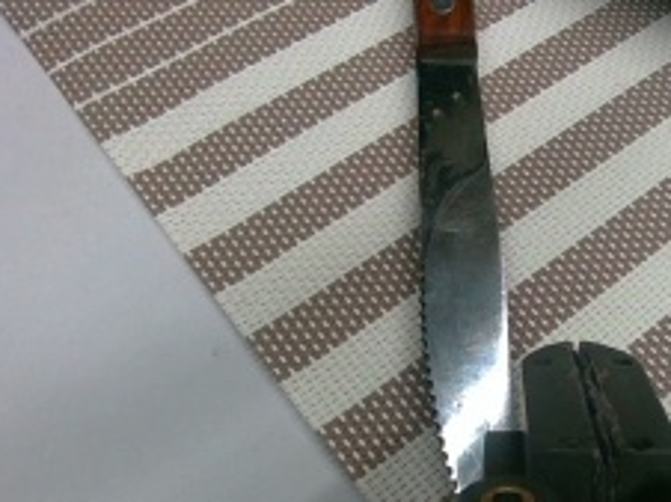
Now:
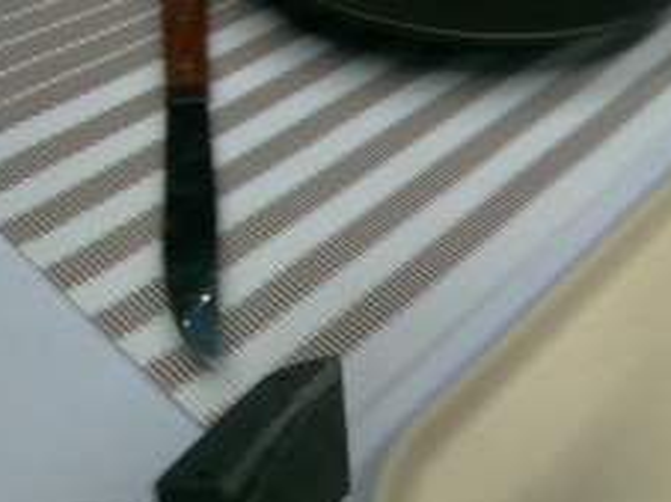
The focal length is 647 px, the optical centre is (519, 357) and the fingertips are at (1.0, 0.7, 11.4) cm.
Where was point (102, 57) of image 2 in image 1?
out of view
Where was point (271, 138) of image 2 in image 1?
[569, 129]
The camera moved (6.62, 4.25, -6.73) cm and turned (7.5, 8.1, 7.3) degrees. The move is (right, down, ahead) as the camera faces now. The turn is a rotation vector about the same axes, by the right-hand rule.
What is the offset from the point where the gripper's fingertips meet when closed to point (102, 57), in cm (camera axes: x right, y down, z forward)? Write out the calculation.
Match in image 1: out of view, so can't triangulate
Estimated depth ≈ 22.1 cm
Right of the camera ≈ -14.4 cm
Down from the camera ≈ -10.3 cm
Offset = (right, down, depth) − fingertips = (-14.4, -10.3, 22.1) − (1.0, 0.7, 11.4) = (-15.4, -11.0, 10.7) cm
Between the fingers? no
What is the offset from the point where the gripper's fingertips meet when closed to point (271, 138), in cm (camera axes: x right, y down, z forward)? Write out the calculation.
Match in image 1: (569, 129)
Lens distortion: small
Without the rotation = (569, 129) rotated by (-7.5, -8.1, -7.3) degrees = (454, 221)
Disparity in x = 454 − 271 = 183 px
Pixels from centre = 454 − 519 = -65 px
Depth = (focal length × move right − pixels from centre × move ahead) / disparity = (647 × 6.62 − (-65) × (-6.73)) / 183 = (4283.14 − 437.45) / 183 = 3845.69 / 183 = 21.0 cm
Right of the camera = (x − centre x) × depth / focal length = (271 − 519) × 21.0 / 647 = -8.0 cm
Down from the camera = (y − centre y) × depth / focal length = (138 − 357) × 21.0 / 647 = -7.1 cm
Offset = (right, down, depth) − fingertips = (-8.0, -7.1, 21.0) − (1.0, 0.7, 11.4) = (-9.0, -7.8, 9.6) cm
Between the fingers? no
